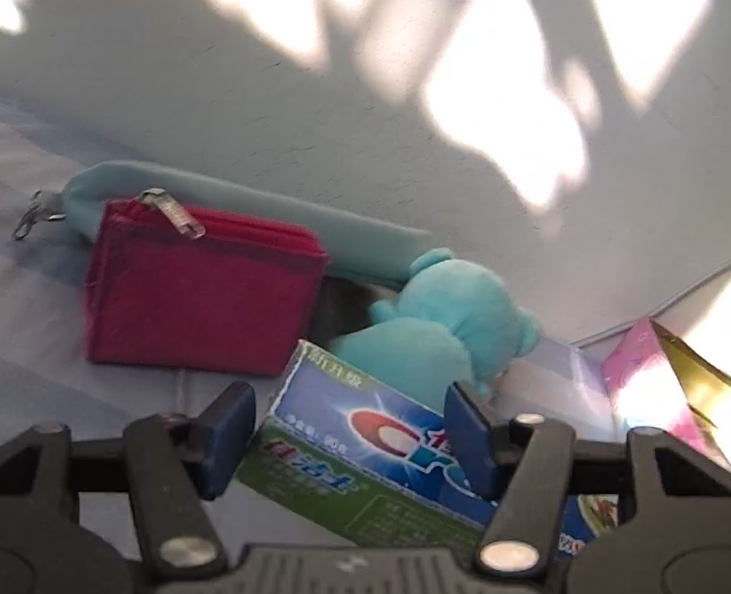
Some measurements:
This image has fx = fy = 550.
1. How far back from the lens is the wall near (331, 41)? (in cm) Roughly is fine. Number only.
35
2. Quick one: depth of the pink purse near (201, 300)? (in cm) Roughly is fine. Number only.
22
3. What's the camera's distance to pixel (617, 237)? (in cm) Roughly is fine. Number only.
46
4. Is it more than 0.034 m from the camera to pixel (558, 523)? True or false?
True
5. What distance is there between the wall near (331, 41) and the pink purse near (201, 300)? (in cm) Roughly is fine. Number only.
22
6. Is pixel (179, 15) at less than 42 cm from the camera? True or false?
True
